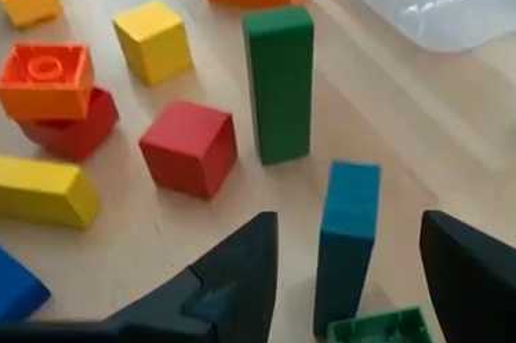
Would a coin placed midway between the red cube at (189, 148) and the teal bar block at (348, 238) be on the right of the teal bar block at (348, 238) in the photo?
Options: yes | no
no
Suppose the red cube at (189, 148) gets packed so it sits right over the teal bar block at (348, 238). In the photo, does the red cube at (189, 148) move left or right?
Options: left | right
right
